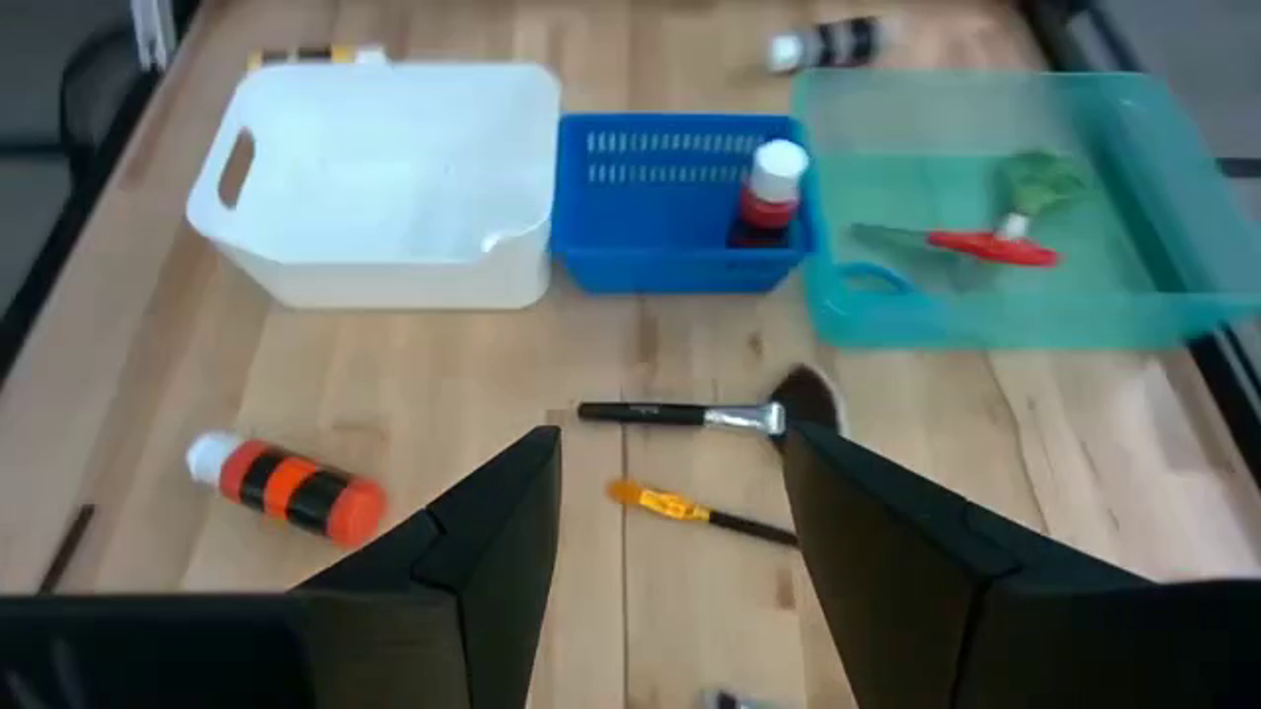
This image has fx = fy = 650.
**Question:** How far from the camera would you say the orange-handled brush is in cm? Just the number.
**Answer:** 34.2

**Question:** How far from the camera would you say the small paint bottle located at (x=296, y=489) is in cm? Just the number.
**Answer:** 31.5

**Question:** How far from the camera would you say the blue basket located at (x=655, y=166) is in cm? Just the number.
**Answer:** 44.4

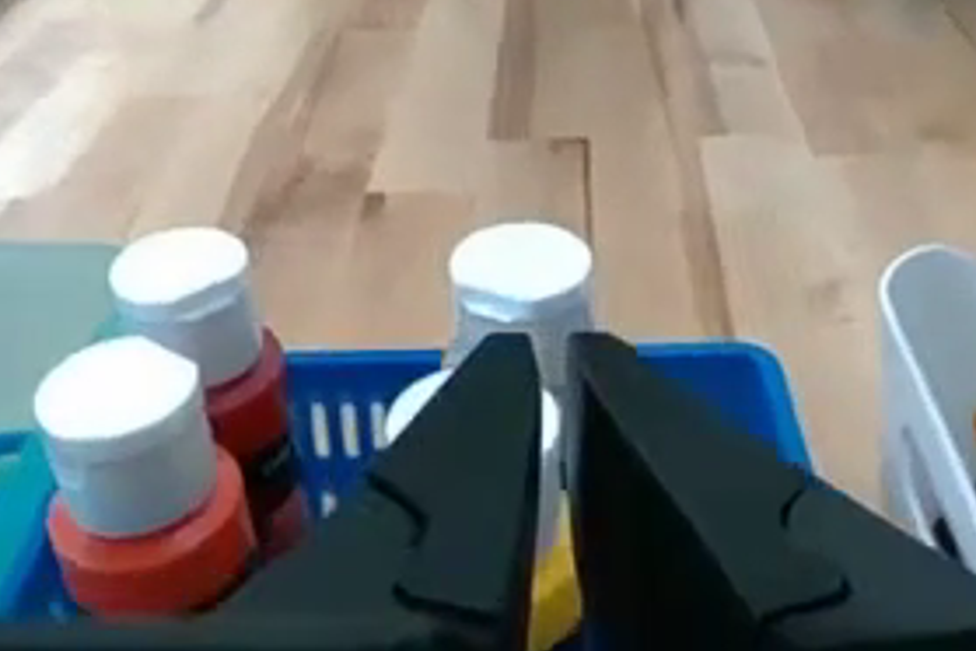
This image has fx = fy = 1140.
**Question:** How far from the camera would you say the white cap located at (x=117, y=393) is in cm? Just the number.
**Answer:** 18.5

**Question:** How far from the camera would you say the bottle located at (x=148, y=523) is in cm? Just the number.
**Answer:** 18.3

